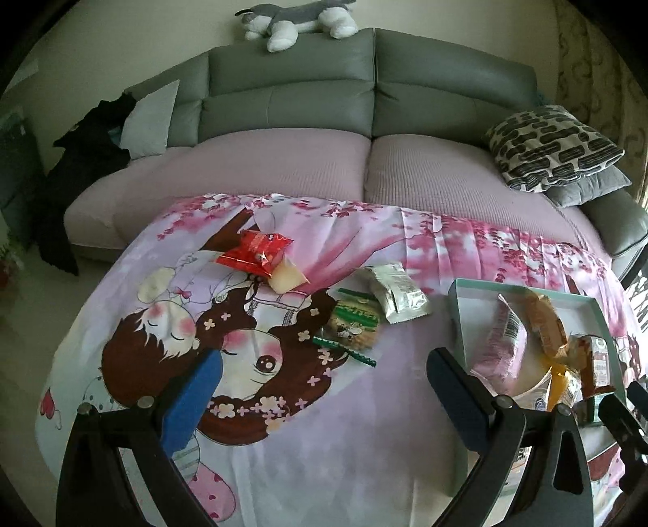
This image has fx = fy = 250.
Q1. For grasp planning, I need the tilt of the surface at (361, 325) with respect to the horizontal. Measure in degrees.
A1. 4

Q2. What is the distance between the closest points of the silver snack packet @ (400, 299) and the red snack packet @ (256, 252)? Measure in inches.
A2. 4

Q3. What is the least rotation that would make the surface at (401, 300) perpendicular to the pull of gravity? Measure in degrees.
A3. 28

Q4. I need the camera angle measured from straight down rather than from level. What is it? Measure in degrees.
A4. 45

